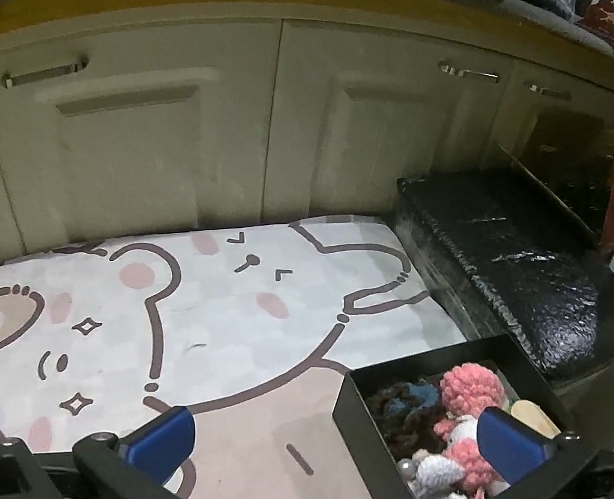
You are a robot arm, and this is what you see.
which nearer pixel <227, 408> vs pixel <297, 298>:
pixel <227, 408>
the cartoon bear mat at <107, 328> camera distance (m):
0.417
